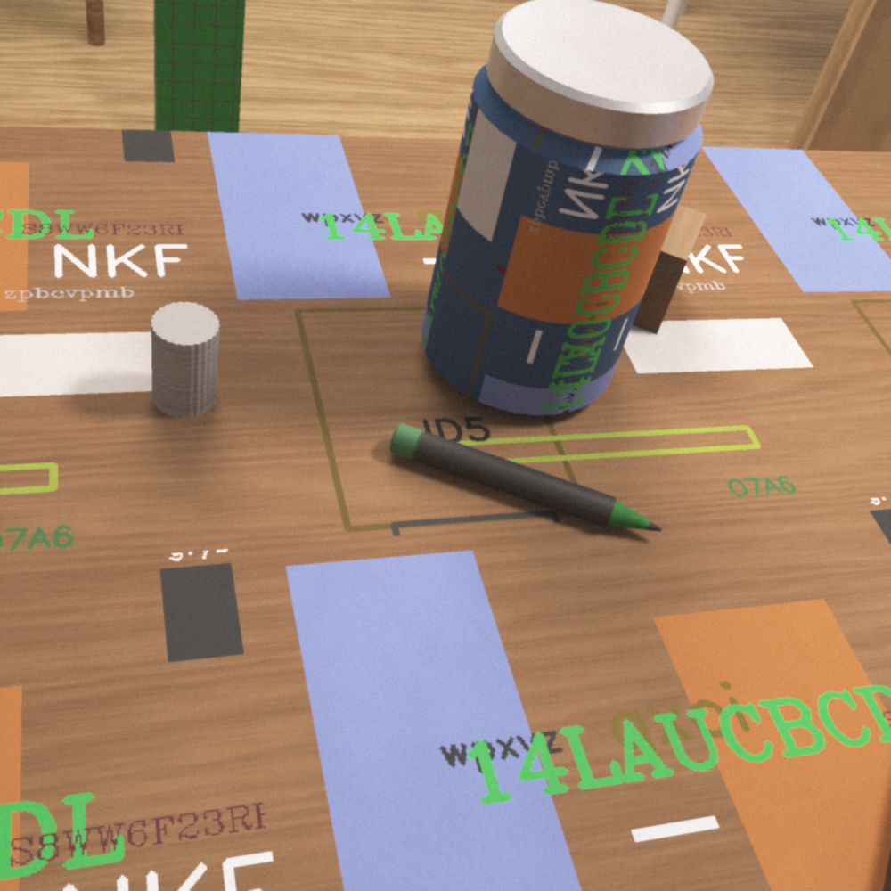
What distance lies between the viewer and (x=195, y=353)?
1.133 ft

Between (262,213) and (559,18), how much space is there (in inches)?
6.37

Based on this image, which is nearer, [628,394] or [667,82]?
[667,82]

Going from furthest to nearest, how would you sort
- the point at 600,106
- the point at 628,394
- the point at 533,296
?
1. the point at 628,394
2. the point at 533,296
3. the point at 600,106

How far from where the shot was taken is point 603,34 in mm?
334

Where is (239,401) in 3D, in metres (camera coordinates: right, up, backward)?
(-0.070, 0.015, -0.374)

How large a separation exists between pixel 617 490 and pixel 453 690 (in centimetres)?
10.2

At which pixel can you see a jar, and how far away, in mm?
(560, 201), 325 mm

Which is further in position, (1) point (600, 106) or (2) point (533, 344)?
(2) point (533, 344)

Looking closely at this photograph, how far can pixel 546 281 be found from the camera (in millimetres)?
345

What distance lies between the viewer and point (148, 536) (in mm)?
328

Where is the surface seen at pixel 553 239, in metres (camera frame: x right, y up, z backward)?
(0.033, 0.062, -0.334)

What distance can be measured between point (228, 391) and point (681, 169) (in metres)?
0.164

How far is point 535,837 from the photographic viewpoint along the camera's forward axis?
11.18 inches

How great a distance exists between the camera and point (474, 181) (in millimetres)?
341

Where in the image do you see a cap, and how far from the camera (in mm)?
(184, 359), 345 mm

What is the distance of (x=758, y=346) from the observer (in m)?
0.448

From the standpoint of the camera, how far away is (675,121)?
315 millimetres

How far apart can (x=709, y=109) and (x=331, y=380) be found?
185.7cm
